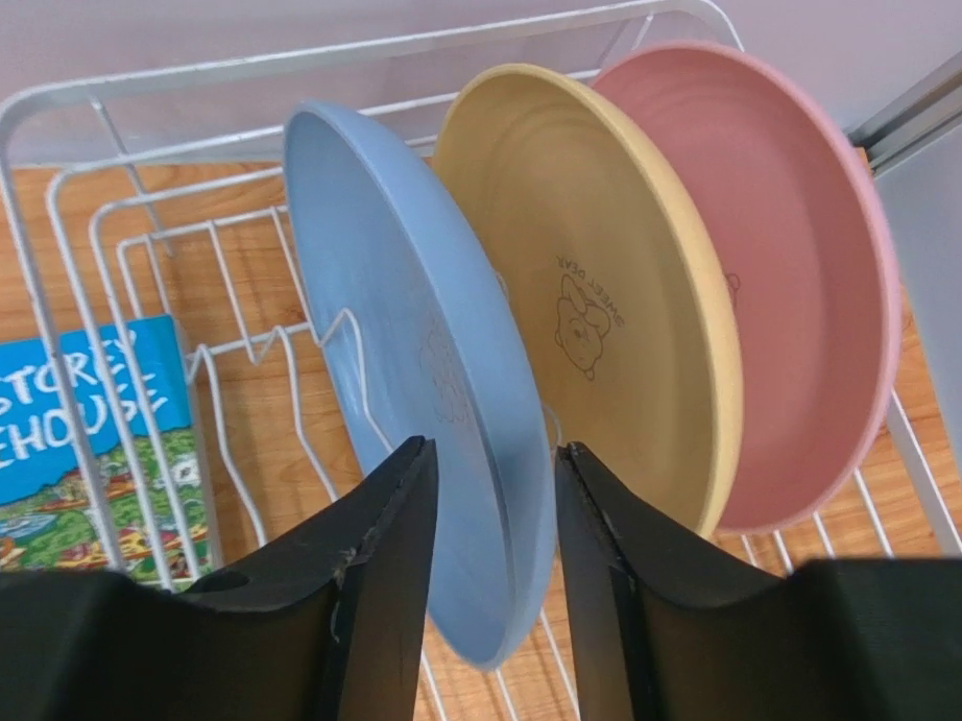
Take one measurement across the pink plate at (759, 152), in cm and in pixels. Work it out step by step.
Real span ≈ 16.7 cm
Edge pixels: (709, 45), (836, 493)
Apparent span = √((836 − 709)² + (493 − 45)²) = 466 px
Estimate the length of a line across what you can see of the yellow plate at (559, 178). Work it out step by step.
Real span ≈ 15.4 cm
Edge pixels: (507, 65), (718, 516)
Apparent span = √((718 − 507)² + (516 − 65)²) = 498 px
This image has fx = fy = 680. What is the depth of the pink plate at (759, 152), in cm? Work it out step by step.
Depth = focal length × real span / apparent span = 680 × 16.7 / 466 = 24.4 cm
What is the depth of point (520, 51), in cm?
34.9
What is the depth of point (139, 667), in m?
0.036
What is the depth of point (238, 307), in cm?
33.8
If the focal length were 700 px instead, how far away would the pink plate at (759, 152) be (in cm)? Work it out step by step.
Depth = focal length × real span / apparent span = 700 × 16.7 / 466 = 25.1 cm
